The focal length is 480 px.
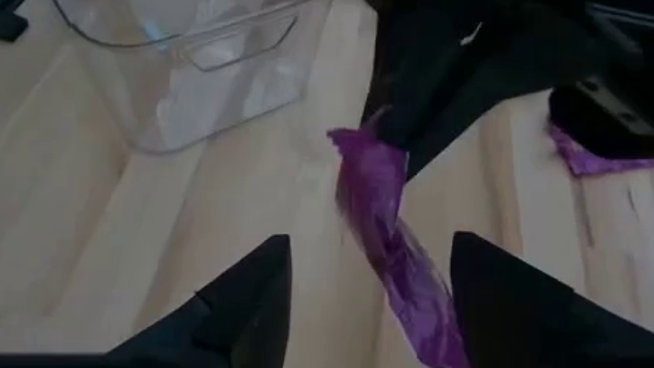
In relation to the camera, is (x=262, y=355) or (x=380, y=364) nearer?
(x=262, y=355)

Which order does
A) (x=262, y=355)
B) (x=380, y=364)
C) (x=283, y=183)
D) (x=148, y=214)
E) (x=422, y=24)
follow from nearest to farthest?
1. (x=262, y=355)
2. (x=422, y=24)
3. (x=380, y=364)
4. (x=148, y=214)
5. (x=283, y=183)

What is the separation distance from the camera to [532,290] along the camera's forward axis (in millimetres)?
76

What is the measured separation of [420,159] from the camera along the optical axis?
14.8 centimetres

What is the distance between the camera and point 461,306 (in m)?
0.096

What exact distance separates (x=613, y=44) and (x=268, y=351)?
0.483 feet

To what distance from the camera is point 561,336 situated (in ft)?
0.208

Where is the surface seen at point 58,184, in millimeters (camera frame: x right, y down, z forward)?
(-177, 0, 309)

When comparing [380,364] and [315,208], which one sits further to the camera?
[315,208]

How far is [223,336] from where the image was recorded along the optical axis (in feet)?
0.207

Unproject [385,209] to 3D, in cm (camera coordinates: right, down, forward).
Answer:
(1.6, 0.7, 13.7)

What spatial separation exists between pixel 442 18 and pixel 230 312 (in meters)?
0.112

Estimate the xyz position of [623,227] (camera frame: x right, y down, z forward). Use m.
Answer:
(0.216, 0.032, 0.354)

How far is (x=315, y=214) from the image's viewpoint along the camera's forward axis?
0.324 meters

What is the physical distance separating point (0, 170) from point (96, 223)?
7.9 centimetres

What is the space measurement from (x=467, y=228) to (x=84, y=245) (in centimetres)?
24.9

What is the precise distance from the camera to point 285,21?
0.296 metres

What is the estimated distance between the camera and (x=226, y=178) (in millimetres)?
330

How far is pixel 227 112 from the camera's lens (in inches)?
13.74

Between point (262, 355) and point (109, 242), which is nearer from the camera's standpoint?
point (262, 355)

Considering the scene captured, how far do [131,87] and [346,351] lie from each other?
7.84 inches

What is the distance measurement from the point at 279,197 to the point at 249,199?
0.065ft

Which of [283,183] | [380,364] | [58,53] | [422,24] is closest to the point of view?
[422,24]
